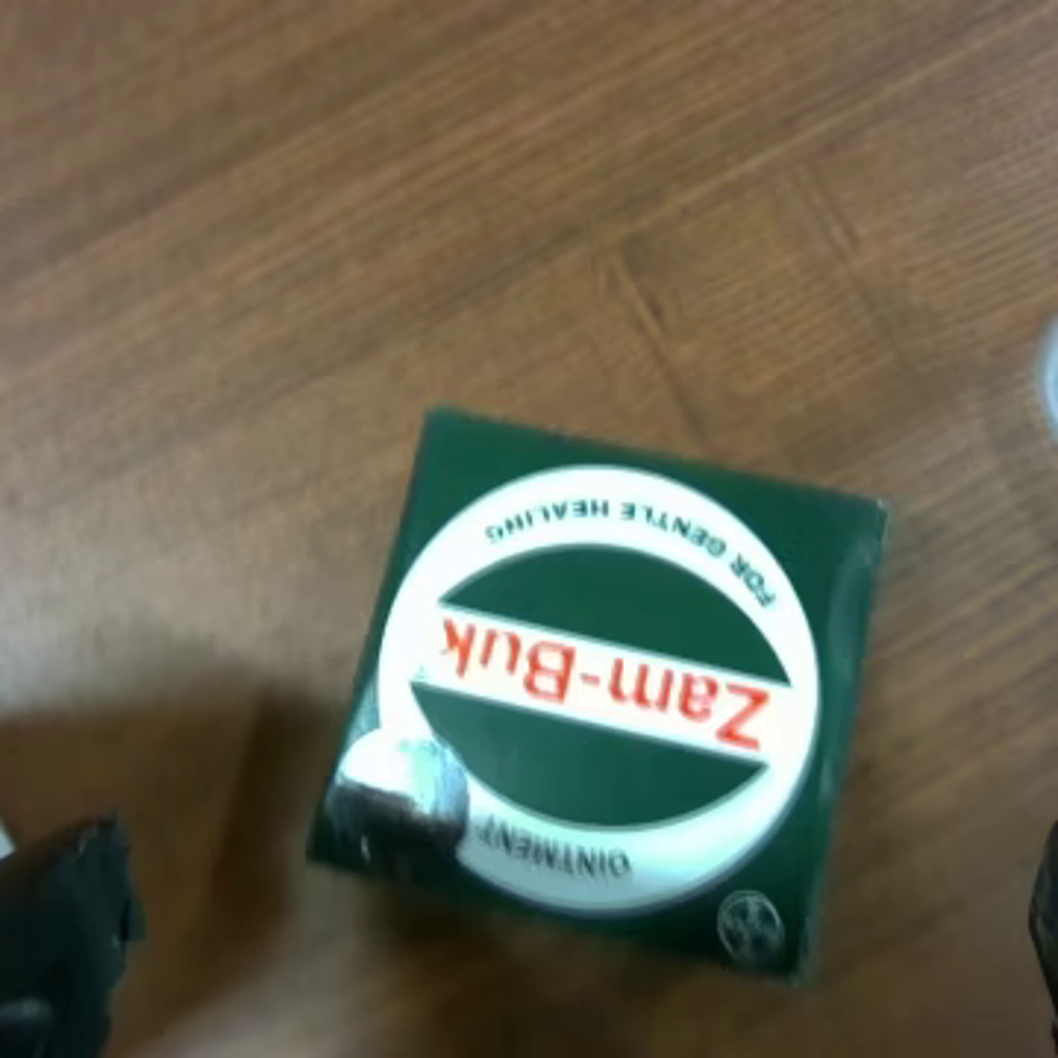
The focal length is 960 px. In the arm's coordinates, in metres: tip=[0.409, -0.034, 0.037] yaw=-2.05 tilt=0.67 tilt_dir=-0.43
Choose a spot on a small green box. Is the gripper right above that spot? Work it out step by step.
Small green box: pixel (592, 768)
Where the gripper would land: (588, 841)
Gap right in the image ≈ 0.001 m
Gap up in the image ≈ 0.009 m
Image right, in the arm's axes = (cos(yaw), sin(yaw)) = (cos(-2.05), sin(-2.05)) = (-0.461, -0.887)
Image up, in the arm's axes = (-sin(yaw), cos(yaw)) = (0.887, -0.461)
Move = gap right * image right + gap up * image up = 0.001 * (-0.461, -0.887) + 0.009 * (0.887, -0.461) = (0.008, -0.005) m
Target = tip + move = (0.409, -0.034) + (0.008, -0.005) = (0.417, -0.039) m
Distance to move = sqrt(0.008^2 + (-0.005)^2) = 0.009 m
Lined up (within 0.02 m)? 0.009 < 0.02, so yes
